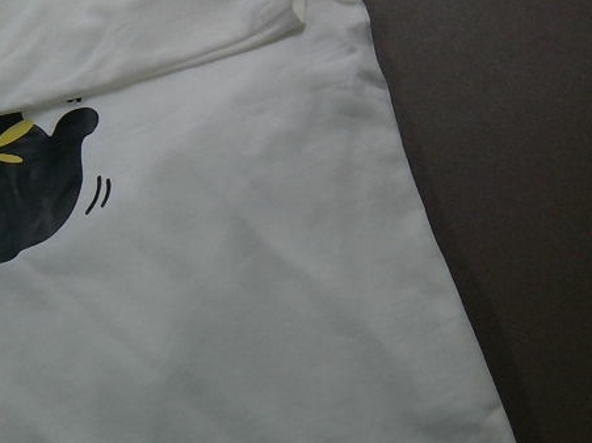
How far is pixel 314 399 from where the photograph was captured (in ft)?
0.854

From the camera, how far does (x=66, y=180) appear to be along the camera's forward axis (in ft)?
1.059

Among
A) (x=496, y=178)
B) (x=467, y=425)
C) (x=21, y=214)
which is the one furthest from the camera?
(x=21, y=214)

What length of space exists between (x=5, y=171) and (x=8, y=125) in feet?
0.095

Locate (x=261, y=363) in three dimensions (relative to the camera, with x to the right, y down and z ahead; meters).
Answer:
(-0.015, 0.063, 0.270)

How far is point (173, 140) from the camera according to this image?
308 mm

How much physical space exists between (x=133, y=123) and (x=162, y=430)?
0.514 feet

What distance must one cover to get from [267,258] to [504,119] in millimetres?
120

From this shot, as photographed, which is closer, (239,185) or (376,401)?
(376,401)

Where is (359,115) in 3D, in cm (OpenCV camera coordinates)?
(2.9, -4.9, 28.3)

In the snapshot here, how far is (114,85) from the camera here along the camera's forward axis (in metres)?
0.328

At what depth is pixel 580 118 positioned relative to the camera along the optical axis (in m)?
0.258

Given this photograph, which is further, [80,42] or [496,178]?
[80,42]

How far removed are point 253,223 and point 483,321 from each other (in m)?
0.109

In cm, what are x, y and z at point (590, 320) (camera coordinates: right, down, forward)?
(11.2, 3.8, 24.0)

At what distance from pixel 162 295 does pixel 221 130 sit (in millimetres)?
87

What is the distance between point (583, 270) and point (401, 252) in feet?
0.228

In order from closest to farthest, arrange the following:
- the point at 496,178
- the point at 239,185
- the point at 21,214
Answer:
the point at 496,178 → the point at 239,185 → the point at 21,214

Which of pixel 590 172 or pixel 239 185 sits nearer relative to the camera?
pixel 590 172

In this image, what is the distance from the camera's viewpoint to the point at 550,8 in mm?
272

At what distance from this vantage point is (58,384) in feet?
0.969

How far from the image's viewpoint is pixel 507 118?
266 mm

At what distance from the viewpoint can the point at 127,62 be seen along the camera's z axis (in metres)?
0.330
